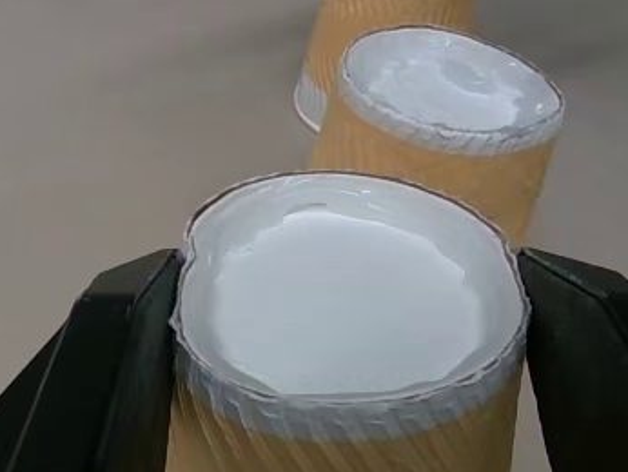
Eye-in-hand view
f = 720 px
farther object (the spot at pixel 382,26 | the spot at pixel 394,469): spot at pixel 382,26
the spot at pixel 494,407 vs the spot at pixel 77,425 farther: spot at pixel 494,407
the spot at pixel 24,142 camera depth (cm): 26.1
